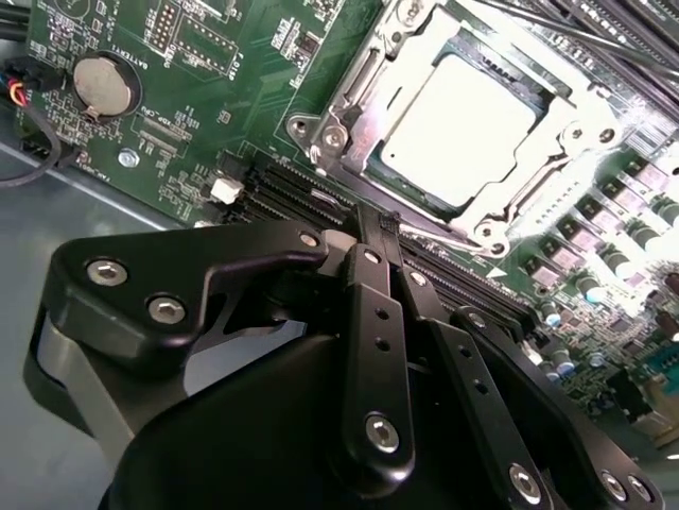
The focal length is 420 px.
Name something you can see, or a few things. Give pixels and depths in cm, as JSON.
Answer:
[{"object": "cpu cover", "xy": [535, 100], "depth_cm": 14.0}, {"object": "round coin battery", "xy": [103, 85], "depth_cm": 14.5}]

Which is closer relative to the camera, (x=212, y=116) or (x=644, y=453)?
(x=212, y=116)

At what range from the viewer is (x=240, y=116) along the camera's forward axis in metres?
0.15

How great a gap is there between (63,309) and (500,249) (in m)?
0.16

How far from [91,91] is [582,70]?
16.8 cm

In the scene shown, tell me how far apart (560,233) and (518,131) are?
52 millimetres

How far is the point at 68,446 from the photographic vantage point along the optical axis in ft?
0.81

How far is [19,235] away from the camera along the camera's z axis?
139mm

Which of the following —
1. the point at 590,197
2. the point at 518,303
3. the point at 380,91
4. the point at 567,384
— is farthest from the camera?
the point at 567,384

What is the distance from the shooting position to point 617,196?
152 mm

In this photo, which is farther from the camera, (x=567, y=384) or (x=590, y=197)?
(x=567, y=384)

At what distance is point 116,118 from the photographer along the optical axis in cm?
15.3

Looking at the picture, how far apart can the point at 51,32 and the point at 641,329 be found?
0.881 ft

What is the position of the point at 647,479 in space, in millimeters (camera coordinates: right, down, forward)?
(62, 45, 83)

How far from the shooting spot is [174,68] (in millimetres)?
146

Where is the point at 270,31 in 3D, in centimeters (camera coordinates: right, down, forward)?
(-2.3, -7.3, 13.8)

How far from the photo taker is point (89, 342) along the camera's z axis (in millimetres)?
68

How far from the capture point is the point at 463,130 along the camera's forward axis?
0.14 meters
